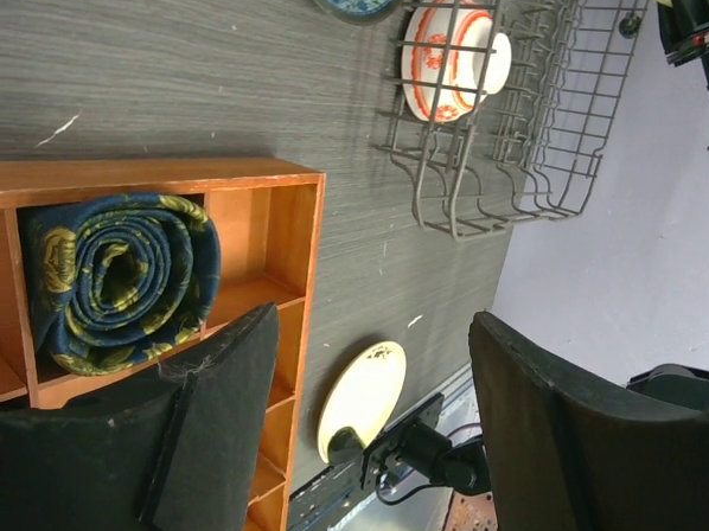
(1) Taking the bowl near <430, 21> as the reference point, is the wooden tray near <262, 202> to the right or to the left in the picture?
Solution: Left
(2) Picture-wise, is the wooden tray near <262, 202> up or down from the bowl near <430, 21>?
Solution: Down
